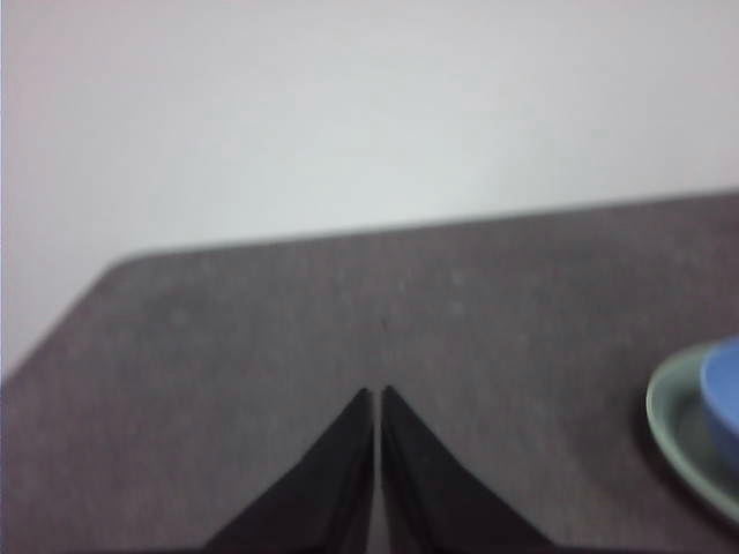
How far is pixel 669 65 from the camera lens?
69.0 cm

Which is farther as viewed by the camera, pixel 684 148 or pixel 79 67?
pixel 684 148

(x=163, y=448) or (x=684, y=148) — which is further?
(x=684, y=148)

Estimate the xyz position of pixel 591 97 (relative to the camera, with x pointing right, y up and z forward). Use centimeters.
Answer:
(28.2, 23.8, 69.5)

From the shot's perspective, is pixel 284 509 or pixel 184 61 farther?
pixel 184 61

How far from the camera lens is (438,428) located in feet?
1.210

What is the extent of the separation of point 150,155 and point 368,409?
651 mm

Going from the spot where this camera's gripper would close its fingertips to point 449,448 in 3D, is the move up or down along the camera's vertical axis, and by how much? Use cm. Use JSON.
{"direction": "down", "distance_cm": 8.5}

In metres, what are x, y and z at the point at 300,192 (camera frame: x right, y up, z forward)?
(-0.104, 0.115, 0.704)

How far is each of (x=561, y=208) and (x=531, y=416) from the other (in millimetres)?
462

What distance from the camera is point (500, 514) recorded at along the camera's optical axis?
0.239 ft

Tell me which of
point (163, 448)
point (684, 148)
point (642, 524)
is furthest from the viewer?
point (684, 148)

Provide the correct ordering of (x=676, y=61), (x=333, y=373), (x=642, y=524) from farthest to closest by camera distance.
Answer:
(x=676, y=61), (x=333, y=373), (x=642, y=524)

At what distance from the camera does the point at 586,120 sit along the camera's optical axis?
70.7cm

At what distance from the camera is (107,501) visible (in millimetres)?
331

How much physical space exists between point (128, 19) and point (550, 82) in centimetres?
51.6

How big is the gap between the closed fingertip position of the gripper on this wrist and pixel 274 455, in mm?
261

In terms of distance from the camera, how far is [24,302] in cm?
72.3

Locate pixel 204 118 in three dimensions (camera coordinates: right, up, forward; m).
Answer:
(-0.215, 0.198, 0.654)

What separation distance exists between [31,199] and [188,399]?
43.0 centimetres

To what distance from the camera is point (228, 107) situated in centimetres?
65.2

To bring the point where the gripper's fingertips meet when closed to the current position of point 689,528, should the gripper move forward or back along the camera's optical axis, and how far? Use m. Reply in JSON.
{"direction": "forward", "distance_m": 0.162}

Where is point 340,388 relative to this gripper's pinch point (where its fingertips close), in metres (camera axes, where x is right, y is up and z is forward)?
(-0.031, -0.059, 0.295)

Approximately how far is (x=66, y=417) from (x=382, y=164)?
463mm

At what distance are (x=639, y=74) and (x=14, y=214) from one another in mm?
828

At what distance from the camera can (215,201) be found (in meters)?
0.697

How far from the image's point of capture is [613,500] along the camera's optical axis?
1.006 ft
